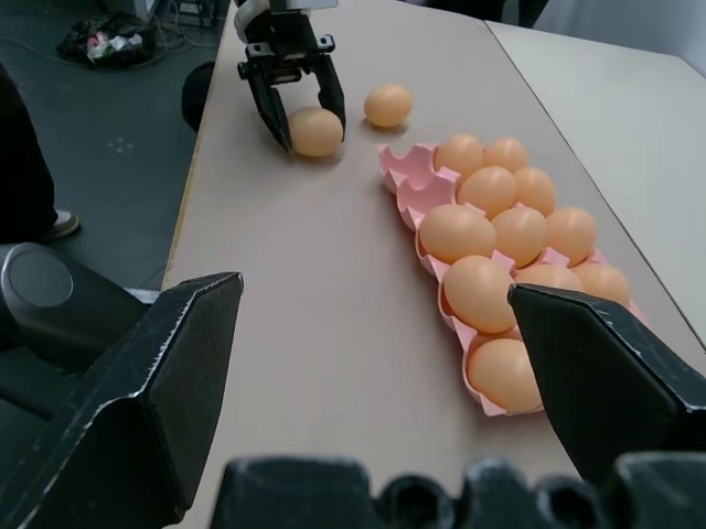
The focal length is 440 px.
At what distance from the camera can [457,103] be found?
495mm

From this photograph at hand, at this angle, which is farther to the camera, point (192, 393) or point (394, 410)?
point (394, 410)

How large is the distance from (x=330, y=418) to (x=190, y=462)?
0.170 meters

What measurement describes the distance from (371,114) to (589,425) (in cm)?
37.6

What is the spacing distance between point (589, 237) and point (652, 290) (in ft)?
0.306

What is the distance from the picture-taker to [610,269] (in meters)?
0.286

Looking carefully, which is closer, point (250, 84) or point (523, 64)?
point (250, 84)

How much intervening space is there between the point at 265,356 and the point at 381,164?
0.626ft

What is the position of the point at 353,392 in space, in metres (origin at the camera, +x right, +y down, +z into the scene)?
(0.003, 0.073, 0.241)

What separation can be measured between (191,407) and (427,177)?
0.311 meters

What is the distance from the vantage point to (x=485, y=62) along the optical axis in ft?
1.963

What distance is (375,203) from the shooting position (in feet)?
1.157

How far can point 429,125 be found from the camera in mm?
450

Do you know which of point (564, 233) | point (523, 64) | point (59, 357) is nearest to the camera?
point (564, 233)

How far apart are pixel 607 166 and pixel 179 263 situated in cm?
44.3

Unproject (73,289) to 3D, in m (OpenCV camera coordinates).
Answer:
(-0.260, 0.025, 0.405)

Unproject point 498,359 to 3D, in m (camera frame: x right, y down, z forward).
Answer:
(0.080, 0.052, 0.231)

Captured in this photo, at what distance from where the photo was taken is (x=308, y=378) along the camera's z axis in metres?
0.241

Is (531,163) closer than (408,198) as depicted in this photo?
No

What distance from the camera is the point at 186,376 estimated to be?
0.067 meters

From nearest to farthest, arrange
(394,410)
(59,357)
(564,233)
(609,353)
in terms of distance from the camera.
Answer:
(609,353)
(394,410)
(564,233)
(59,357)

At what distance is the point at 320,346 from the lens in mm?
256

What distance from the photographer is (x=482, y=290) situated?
0.249m
